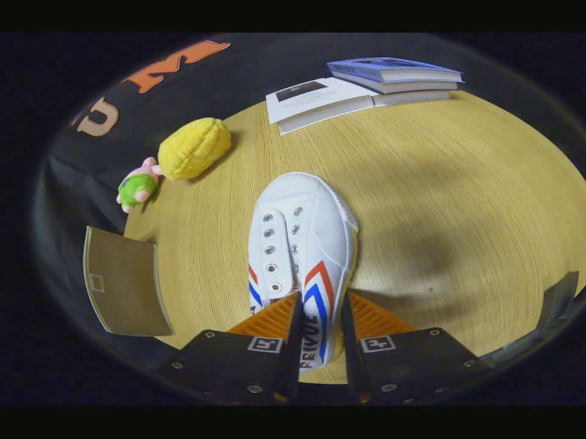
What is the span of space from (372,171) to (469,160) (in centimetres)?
12.3

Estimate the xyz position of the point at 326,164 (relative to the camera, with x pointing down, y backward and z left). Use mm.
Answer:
(-75, -227, -38)

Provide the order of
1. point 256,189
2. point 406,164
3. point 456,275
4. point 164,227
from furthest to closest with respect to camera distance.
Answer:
point 164,227, point 256,189, point 406,164, point 456,275

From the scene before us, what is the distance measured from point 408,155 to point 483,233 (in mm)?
128

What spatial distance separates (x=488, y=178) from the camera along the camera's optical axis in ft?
0.442

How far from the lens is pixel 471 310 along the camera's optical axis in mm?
104

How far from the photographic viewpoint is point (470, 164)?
0.491 ft

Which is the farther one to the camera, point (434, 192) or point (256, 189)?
point (256, 189)

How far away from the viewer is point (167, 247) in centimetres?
33.2

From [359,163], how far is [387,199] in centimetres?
6.1

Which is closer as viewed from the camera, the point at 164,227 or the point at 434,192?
the point at 434,192

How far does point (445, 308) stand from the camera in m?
0.119

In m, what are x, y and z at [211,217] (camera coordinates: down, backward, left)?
(-0.005, -0.280, 0.121)

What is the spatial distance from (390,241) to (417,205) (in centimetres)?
5.0

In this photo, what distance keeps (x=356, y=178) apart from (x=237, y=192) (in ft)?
0.529

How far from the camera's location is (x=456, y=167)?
0.158 metres

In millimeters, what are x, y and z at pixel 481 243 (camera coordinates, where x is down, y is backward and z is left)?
(24, -123, -173)

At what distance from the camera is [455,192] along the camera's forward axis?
0.152 meters

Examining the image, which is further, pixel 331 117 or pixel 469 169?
pixel 331 117

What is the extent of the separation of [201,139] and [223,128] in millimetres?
45

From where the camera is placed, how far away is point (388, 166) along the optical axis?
0.194 m

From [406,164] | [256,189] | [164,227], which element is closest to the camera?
[406,164]

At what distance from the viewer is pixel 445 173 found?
162mm
